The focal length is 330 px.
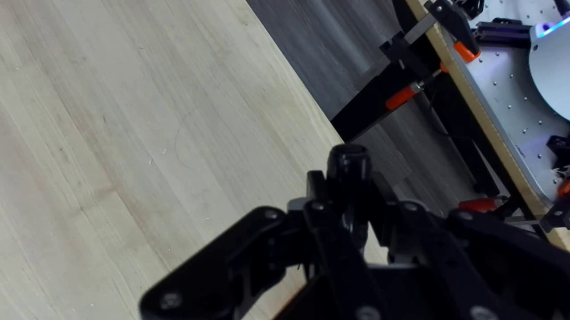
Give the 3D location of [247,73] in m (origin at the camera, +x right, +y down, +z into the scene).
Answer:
(-0.046, -0.102, 0.379)

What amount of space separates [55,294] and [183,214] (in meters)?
0.118

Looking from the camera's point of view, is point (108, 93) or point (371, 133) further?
point (371, 133)

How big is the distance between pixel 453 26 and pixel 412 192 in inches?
42.08

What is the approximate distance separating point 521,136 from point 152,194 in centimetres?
48.6

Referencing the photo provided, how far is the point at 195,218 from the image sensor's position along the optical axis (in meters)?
0.320

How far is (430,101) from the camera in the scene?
1.486m

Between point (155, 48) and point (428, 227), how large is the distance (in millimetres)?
345

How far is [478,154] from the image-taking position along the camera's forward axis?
1421 mm

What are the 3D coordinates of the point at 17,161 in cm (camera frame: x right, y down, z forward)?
(-24.1, 0.1, 29.2)

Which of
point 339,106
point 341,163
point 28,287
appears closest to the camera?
point 341,163

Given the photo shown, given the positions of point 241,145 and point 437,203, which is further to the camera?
point 437,203

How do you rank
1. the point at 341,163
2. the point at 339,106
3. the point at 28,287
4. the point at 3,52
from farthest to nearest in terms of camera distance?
the point at 339,106, the point at 3,52, the point at 28,287, the point at 341,163

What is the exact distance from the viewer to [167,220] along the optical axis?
1.024 feet

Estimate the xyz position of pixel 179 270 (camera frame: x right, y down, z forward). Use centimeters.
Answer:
(-3.0, 3.1, 9.2)

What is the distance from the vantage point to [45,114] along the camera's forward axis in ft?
1.015

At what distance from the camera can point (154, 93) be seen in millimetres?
343

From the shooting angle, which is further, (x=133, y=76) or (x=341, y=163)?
(x=133, y=76)

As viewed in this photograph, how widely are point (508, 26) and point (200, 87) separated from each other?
0.454 m

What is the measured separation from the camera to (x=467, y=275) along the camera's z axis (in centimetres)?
8.4

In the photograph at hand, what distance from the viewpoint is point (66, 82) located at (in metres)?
0.322

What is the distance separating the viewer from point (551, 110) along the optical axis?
0.492 m

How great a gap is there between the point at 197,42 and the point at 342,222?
301 mm
